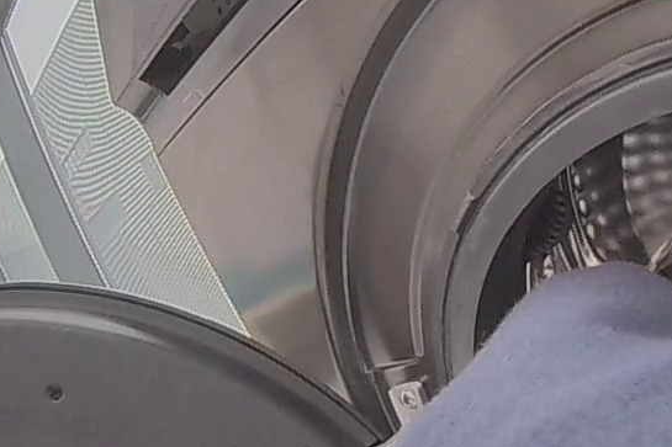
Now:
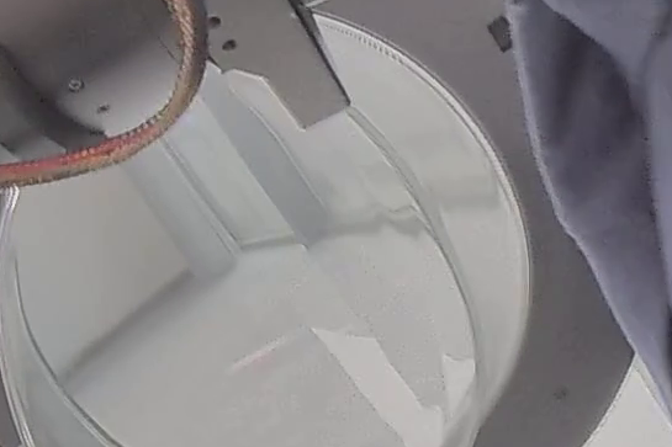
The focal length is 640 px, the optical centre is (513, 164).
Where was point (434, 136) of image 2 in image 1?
out of view
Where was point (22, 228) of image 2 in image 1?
out of view
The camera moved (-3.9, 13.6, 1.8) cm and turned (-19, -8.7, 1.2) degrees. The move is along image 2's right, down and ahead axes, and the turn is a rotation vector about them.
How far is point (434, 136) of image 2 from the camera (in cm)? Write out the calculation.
In image 1: out of view, so can't triangulate
Depth ≈ 31.6 cm
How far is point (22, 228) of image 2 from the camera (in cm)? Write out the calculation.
In image 1: out of view, so can't triangulate
Depth ≈ 29.3 cm
